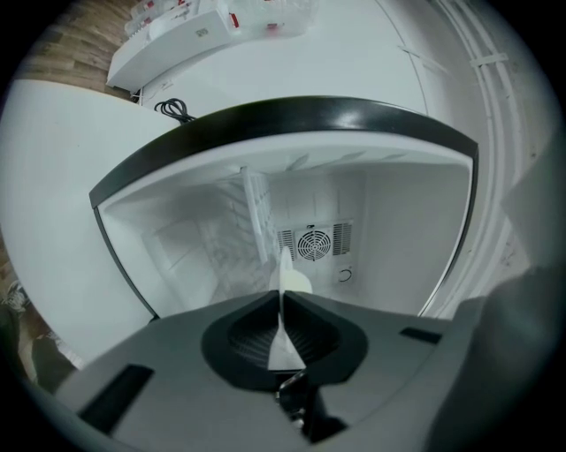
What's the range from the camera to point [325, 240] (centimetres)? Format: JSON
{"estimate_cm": 30.4}
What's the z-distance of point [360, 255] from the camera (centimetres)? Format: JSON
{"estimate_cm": 32.4}
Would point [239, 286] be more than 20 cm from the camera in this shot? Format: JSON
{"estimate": true}
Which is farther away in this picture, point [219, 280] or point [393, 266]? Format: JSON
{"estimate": "point [219, 280]"}
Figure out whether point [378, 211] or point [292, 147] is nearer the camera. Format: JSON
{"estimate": "point [292, 147]"}
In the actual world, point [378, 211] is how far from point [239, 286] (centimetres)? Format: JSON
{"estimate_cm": 40.7}
